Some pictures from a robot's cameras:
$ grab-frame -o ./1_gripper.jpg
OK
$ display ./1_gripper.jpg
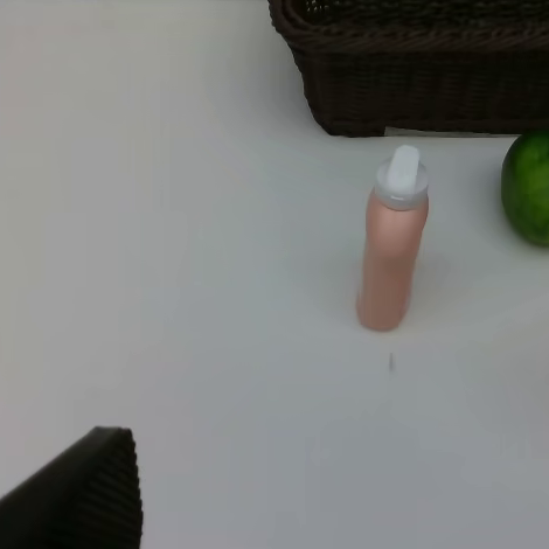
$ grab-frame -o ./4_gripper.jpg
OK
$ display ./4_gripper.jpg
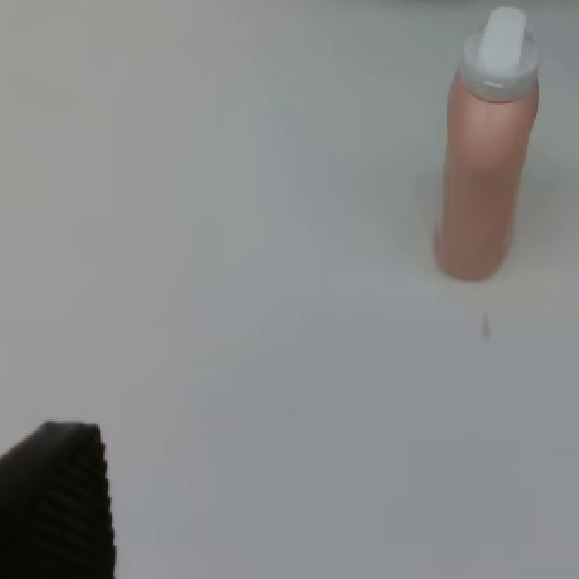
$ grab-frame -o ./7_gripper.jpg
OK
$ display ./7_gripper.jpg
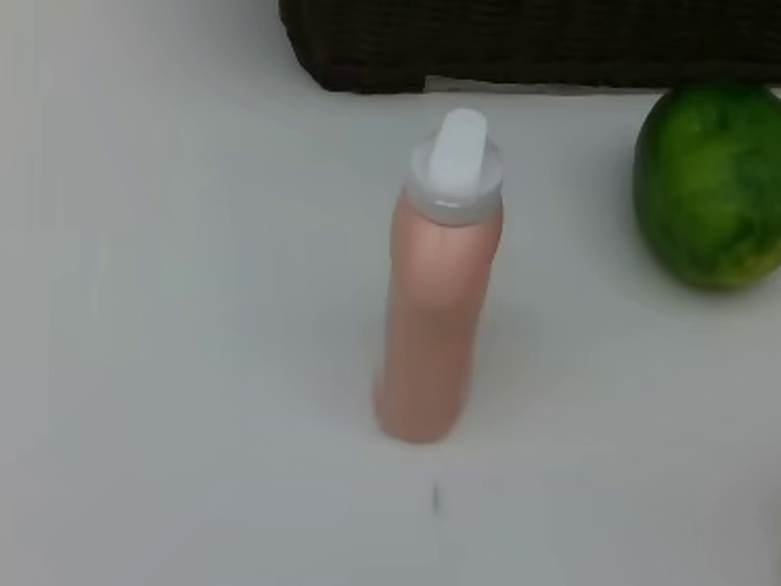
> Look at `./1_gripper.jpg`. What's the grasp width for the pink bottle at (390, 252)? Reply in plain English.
I'd put it at 29 mm.
